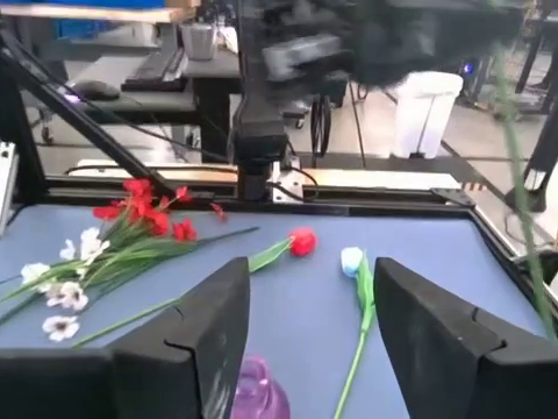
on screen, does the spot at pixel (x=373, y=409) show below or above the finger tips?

Below.

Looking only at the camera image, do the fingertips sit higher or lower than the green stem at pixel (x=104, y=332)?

Higher.

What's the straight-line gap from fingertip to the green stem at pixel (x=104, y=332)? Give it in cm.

37.2 cm.

